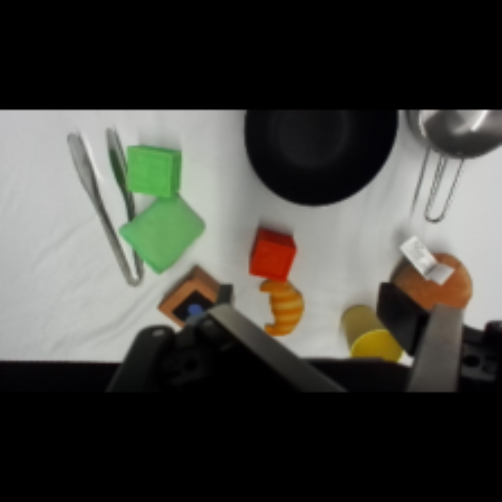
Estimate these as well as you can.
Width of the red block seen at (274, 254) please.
5.9cm
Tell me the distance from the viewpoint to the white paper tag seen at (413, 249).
38.8cm
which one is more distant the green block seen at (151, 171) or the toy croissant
the toy croissant
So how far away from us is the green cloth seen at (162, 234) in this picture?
38.2cm
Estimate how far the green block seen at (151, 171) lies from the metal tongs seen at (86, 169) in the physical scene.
11.3cm
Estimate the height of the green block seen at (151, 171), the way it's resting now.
5.1cm
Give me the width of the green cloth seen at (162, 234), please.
9.3cm
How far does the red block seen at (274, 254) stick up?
5.0cm
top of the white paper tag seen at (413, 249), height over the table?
9.1cm
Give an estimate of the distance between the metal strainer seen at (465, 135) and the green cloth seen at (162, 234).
43.5cm
